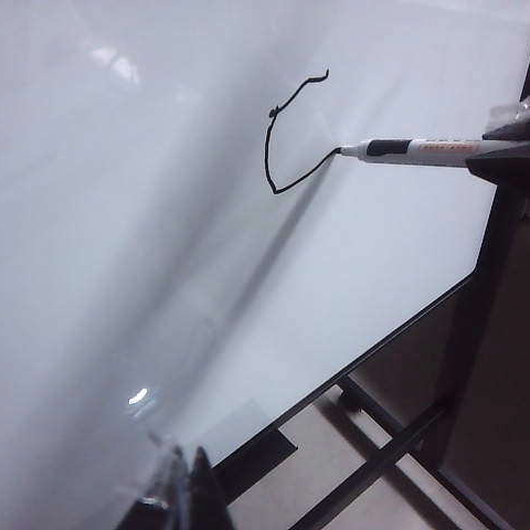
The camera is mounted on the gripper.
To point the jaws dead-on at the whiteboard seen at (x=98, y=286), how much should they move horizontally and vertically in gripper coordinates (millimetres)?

Shift 70 mm left and 69 mm down.

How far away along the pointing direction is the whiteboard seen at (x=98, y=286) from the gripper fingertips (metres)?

0.178 m ahead.

